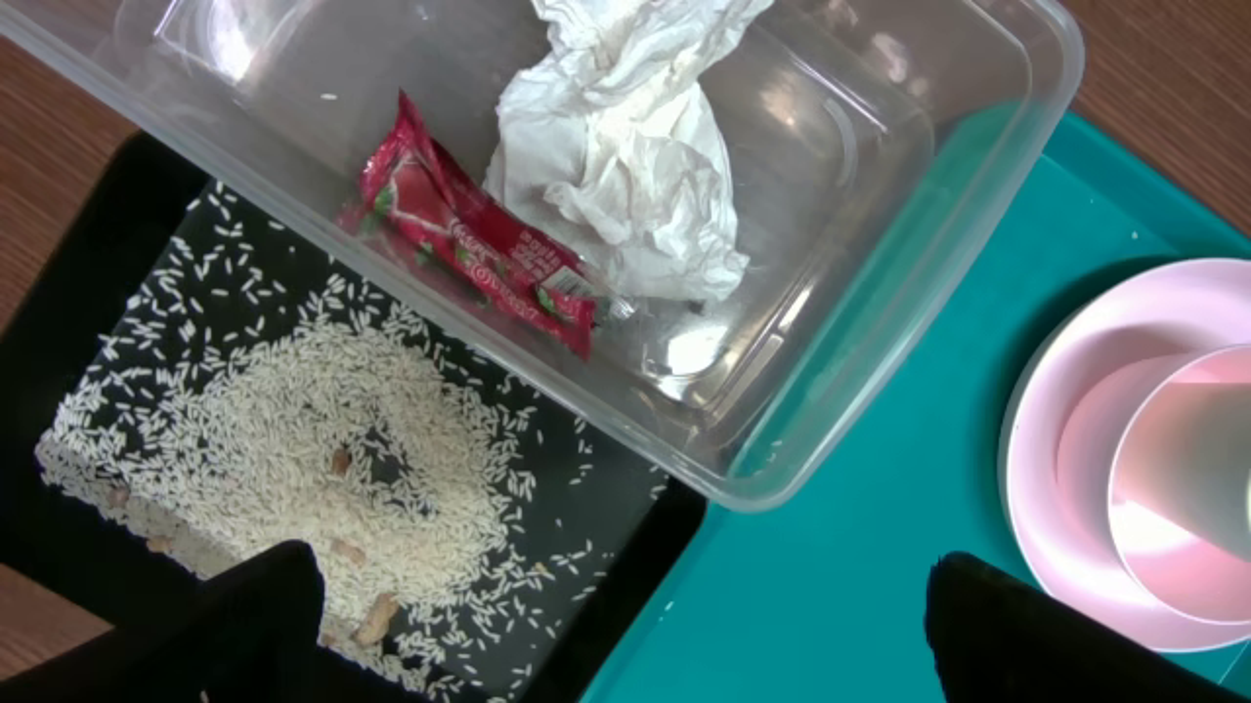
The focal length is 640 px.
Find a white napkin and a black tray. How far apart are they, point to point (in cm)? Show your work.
White napkin: at (610, 163), depth ≈ 25.2 cm
Black tray: at (75, 553), depth ≈ 28.6 cm
Offset across the image ≈ 29.6 cm
Depth offset = 28.6 − 25.2 = 3.4 cm
Straight-line distance = √(offset across the image² + depth offset²) = √(29.6² + 3.4²) = 29.8 cm
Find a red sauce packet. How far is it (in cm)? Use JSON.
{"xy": [419, 192], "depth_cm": 25.7}
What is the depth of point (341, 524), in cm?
29.2
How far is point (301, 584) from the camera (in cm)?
9.0
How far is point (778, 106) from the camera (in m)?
0.285
